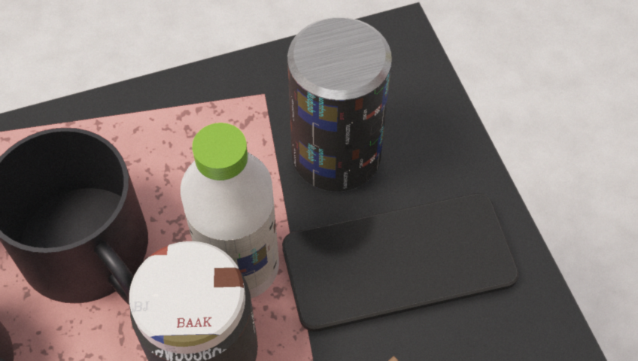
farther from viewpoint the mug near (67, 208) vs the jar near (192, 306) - the mug
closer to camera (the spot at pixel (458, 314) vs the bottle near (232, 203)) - the bottle near (232, 203)
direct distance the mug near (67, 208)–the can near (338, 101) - 22 centimeters
